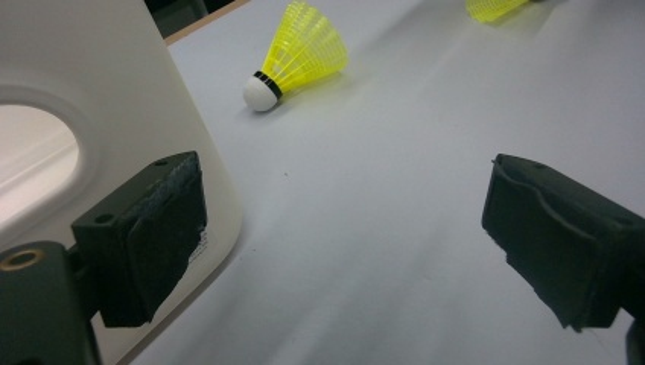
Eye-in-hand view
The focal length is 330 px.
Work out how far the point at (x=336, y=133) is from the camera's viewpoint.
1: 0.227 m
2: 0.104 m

1

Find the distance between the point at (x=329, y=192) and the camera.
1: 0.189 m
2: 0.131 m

1

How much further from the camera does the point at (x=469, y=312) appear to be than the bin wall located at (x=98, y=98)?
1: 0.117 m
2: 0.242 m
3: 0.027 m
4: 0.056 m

3

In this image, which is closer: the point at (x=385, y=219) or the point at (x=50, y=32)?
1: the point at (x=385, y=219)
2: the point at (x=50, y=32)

2

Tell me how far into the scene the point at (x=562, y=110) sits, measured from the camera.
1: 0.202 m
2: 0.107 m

1

